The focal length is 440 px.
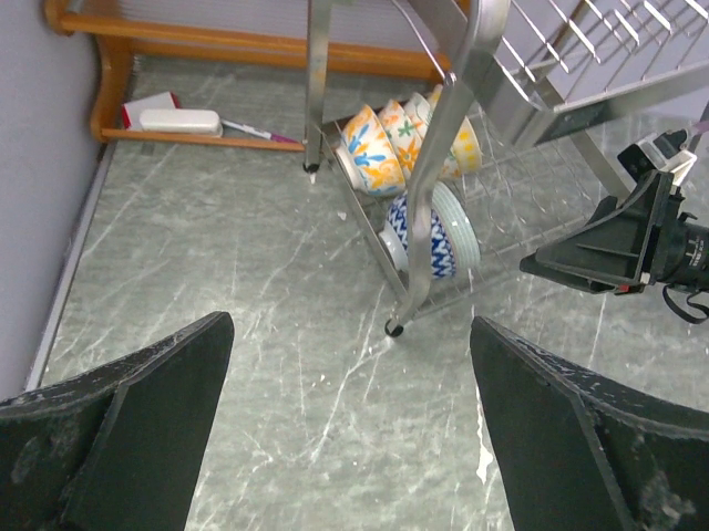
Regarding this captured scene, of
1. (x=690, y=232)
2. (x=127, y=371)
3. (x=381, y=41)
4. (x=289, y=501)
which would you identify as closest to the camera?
(x=127, y=371)

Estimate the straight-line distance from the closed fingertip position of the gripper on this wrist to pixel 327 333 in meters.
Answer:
0.396

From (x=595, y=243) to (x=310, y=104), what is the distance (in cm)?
34.1

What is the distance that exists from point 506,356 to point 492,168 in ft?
1.994

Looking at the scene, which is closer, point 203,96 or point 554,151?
point 203,96

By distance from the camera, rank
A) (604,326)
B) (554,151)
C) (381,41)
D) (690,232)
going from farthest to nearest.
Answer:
(554,151) > (381,41) > (604,326) > (690,232)

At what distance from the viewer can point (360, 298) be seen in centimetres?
56.3

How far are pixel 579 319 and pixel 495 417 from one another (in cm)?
53.7

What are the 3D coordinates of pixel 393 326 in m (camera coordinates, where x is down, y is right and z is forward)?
(0.070, 0.048, 0.517)

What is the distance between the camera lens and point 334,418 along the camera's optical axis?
50.1 cm

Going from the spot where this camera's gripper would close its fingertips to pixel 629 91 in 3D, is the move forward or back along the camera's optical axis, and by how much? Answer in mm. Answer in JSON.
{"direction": "forward", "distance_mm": 86}

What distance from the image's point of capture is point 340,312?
0.552m

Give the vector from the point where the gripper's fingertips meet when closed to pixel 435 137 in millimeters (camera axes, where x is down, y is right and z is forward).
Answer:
(-104, 52, 131)

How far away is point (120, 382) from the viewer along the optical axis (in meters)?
0.082

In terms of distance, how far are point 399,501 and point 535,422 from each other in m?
0.434

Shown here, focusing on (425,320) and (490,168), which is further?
(490,168)

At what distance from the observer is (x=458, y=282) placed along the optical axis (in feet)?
1.932

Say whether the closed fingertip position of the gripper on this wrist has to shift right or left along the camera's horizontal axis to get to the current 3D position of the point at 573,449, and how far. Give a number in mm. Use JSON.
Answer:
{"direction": "right", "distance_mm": 43}

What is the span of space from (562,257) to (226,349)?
1.079 feet

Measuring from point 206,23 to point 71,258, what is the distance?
0.376 metres

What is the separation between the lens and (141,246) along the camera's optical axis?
55.3cm

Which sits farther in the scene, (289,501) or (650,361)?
(650,361)

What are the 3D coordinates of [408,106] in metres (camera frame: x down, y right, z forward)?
(-0.196, 0.067, 0.523)

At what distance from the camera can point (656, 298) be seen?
2.033 ft

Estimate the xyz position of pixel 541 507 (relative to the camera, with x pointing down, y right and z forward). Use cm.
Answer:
(5.5, 4.3, 9.9)

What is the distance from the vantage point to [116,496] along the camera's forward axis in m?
0.073

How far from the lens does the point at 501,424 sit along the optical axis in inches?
4.81
